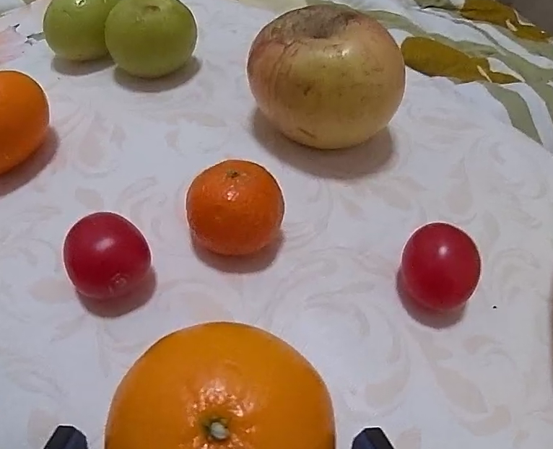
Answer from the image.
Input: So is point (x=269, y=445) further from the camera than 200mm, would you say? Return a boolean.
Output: false
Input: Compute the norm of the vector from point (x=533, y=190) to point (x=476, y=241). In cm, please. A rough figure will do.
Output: It comes to 7cm.
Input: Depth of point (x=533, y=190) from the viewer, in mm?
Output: I'd say 220mm.
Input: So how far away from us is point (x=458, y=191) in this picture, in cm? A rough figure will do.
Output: Point (x=458, y=191) sits about 21cm away.
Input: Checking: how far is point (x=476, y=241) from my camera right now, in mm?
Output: Point (x=476, y=241) sits about 188mm away.
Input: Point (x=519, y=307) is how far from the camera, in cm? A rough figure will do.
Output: It's about 17cm away.
